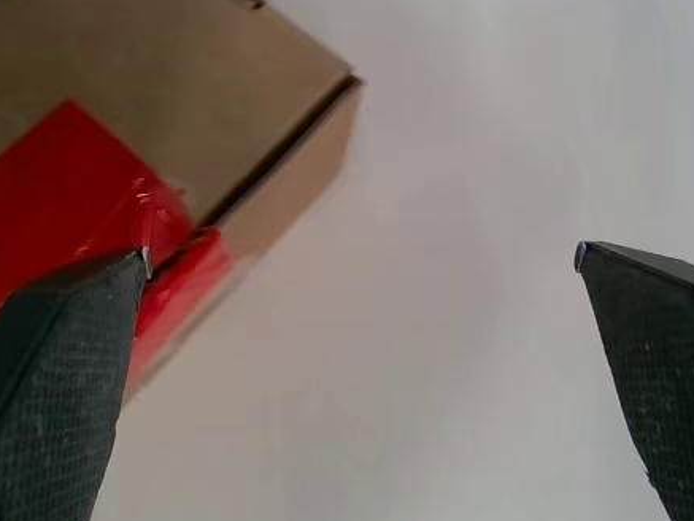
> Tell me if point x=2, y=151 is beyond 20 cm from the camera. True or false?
False.
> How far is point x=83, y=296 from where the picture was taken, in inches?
It's 3.0 in away.
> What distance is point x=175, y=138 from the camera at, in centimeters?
Estimated at 13.6 cm.
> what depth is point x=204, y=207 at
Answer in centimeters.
I'd estimate 13.3 cm.
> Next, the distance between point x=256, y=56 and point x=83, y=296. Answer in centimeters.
Somewhere around 8.6 cm.
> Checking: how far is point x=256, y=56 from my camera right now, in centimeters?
Point x=256, y=56 sits about 14.4 cm away.
